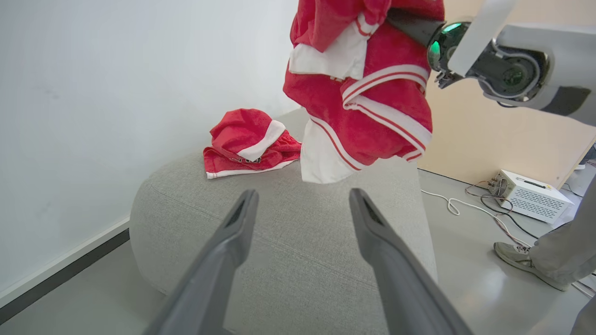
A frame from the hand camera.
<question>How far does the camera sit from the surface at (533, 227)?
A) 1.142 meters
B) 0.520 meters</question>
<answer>A)</answer>
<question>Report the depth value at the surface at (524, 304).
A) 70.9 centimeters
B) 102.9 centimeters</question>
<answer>A)</answer>
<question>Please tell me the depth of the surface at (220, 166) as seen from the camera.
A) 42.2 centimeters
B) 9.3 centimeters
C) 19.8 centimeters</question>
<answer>A)</answer>
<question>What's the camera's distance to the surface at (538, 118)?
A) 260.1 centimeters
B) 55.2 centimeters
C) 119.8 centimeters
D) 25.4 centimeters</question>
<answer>C)</answer>
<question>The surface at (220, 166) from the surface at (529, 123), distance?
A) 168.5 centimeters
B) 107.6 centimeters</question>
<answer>A)</answer>
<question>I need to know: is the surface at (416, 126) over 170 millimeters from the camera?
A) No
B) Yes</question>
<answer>B)</answer>
